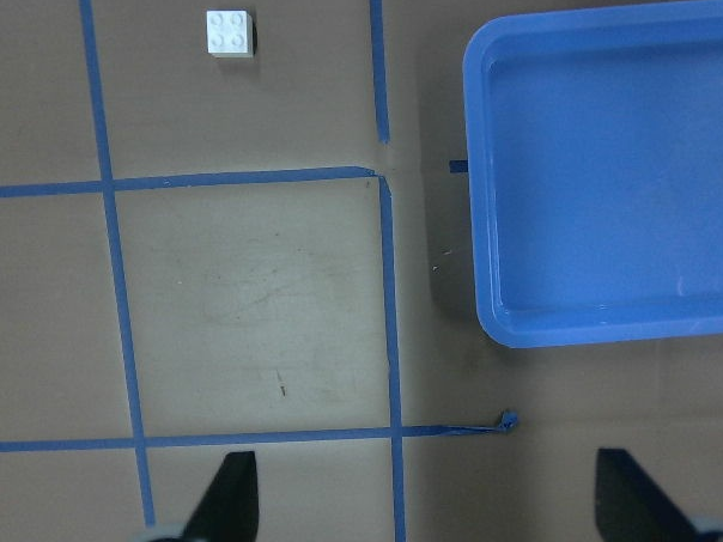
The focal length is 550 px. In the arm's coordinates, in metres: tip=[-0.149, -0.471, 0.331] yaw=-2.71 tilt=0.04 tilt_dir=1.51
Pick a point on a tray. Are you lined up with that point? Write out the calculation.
Tray: pixel (615, 120)
Spot straight below the gripper: (408, 267)
Error right in the image ≈ 0.175 m
Error up in the image ≈ 0.126 m
Image right, in the arm's axes = (cos(yaw), sin(yaw)) = (cos(-2.71), sin(-2.71)) = (-0.908, -0.418)
Image up, in the arm's axes = (-sin(yaw), cos(yaw)) = (0.418, -0.908)
Move = error right × image right + error up × image up = 0.175 × (-0.908, -0.418) + 0.126 × (0.418, -0.908) = (-0.106, -0.188) m
Target = tip + move = (-0.149, -0.471) + (-0.106, -0.188) = (-0.255, -0.659) m
Distance to move = √((-0.106)² + (-0.188)²) = 0.216 m
Lined up (within 0.02 m)? 0.216 ≥ 0.02, so no
